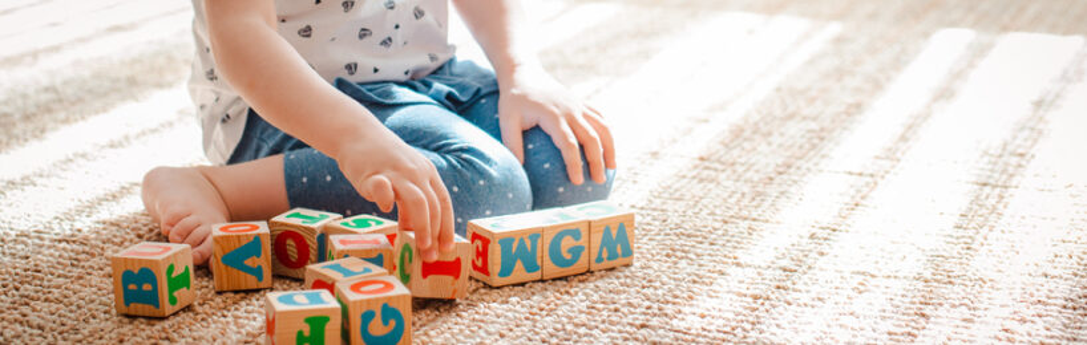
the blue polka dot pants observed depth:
1.064 meters
